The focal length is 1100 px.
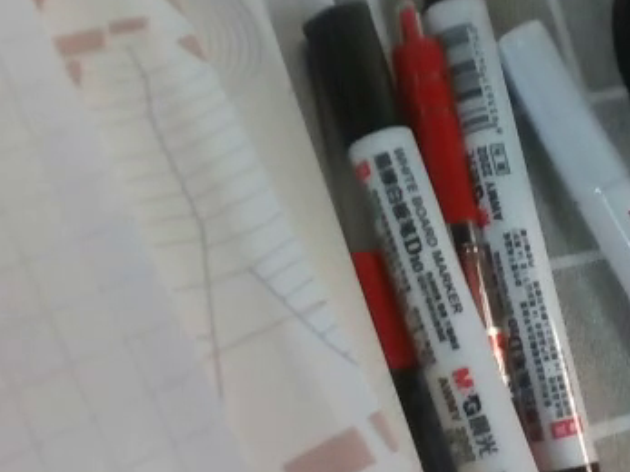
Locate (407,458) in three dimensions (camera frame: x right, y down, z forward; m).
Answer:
(0.017, 0.040, 0.200)

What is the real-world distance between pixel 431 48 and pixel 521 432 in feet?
0.284

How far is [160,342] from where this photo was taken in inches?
7.12

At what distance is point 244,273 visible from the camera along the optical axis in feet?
0.647

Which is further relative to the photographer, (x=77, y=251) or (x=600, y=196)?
(x=600, y=196)

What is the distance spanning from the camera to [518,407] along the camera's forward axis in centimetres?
22.8

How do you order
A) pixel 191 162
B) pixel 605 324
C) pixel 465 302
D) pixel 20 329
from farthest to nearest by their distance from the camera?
pixel 605 324
pixel 465 302
pixel 191 162
pixel 20 329

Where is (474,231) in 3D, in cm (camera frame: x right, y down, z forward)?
(3.4, -0.1, 23.6)

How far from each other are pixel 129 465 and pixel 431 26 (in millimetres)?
126

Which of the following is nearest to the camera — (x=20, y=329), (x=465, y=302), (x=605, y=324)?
(x=20, y=329)

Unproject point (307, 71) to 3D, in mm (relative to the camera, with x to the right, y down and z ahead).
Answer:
(-2, -37, 247)

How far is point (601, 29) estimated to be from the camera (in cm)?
27.3

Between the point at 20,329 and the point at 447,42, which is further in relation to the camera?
the point at 447,42

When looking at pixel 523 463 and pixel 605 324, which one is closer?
pixel 523 463

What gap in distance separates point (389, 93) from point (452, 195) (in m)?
0.027

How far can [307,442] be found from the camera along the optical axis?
190 mm

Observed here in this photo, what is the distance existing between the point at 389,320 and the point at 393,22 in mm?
76

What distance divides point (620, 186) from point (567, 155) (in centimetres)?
1.4

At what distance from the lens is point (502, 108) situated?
24.5cm

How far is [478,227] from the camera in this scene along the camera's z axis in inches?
9.33

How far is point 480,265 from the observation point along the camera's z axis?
0.769 ft

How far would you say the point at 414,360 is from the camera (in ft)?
0.743

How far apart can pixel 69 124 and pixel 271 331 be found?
4.9cm
